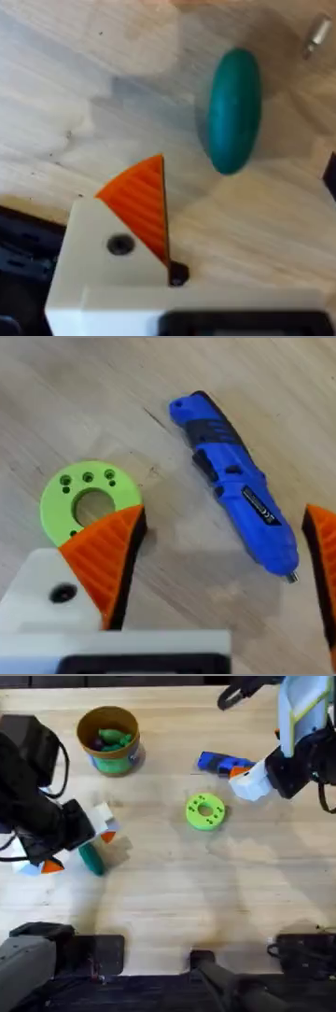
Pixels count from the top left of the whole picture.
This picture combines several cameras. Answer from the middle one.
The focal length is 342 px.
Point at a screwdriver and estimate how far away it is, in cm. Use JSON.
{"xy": [236, 495], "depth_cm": 31.7}
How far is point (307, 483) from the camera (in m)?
0.391
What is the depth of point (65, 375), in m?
0.342
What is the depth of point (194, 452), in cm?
33.0
